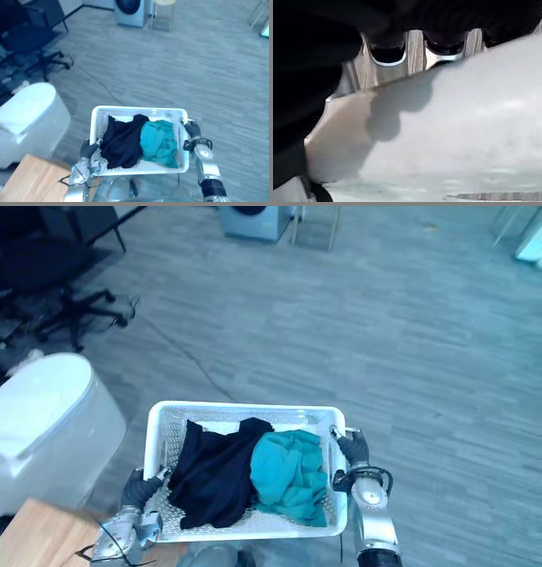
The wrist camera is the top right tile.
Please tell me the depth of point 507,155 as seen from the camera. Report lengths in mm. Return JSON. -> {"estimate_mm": 59}
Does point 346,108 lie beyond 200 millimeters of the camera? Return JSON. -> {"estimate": false}
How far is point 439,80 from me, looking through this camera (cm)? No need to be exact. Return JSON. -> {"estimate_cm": 7}
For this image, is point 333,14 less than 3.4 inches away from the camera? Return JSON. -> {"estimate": true}
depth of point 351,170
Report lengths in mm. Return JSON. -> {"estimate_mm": 85}
